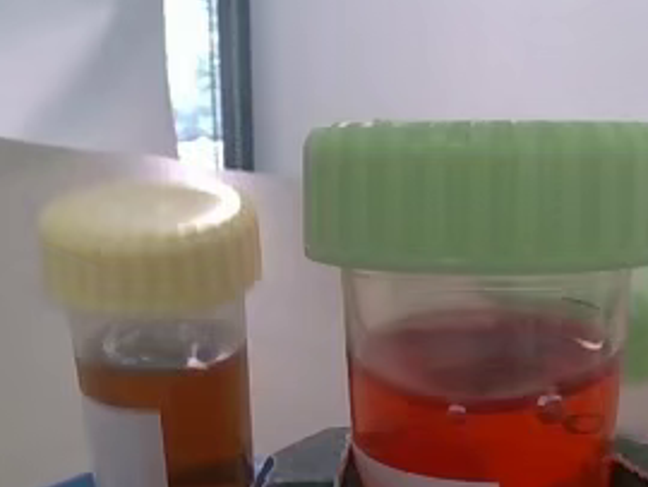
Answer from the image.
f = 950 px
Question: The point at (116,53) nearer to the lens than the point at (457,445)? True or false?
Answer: false

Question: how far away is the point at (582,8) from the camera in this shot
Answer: 0.829 meters

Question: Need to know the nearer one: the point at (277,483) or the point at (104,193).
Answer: the point at (277,483)

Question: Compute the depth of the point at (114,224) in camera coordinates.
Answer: 0.152 meters

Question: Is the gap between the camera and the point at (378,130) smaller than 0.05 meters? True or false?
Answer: false

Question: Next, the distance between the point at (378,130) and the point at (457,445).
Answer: 0.026 meters

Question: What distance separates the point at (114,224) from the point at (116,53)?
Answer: 0.873 meters

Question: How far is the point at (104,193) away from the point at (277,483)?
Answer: 0.097 meters

